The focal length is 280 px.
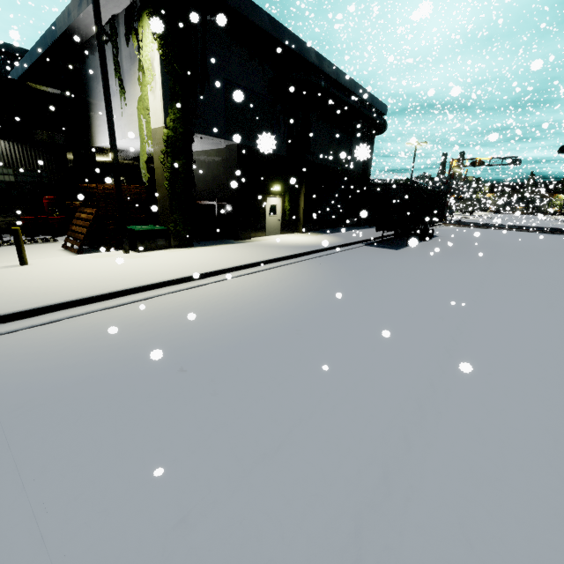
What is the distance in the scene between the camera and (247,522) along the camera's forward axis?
2316 mm

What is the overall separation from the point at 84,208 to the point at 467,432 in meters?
14.7

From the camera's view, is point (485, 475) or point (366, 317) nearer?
point (485, 475)

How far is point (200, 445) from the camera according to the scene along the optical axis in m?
3.03

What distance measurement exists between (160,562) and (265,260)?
9.43 metres

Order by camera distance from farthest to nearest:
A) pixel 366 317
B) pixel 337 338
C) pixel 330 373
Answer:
pixel 366 317 > pixel 337 338 > pixel 330 373

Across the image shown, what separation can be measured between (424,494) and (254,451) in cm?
165

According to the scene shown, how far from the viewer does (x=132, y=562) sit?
6.68 ft

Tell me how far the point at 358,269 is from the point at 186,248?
757cm

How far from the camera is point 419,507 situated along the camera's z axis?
2.48 m

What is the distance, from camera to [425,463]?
2906 millimetres

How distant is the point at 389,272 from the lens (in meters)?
10.9

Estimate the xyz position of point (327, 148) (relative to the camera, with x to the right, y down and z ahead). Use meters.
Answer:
(3.42, -10.08, 21.28)

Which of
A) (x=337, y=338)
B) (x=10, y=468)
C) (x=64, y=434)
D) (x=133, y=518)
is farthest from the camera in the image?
(x=337, y=338)

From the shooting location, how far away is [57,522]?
2.28 meters

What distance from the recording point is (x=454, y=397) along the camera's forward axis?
12.9 feet

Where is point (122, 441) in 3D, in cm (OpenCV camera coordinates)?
(-171, 172, 303)

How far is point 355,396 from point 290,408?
0.94 metres

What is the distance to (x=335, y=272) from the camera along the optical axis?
10562 mm

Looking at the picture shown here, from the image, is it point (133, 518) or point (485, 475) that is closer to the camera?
point (133, 518)

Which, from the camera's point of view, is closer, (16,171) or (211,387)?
(211,387)

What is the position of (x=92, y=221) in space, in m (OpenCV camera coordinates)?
(-7.66, -2.43, 11.37)

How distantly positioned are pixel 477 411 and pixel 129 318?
6.31 meters
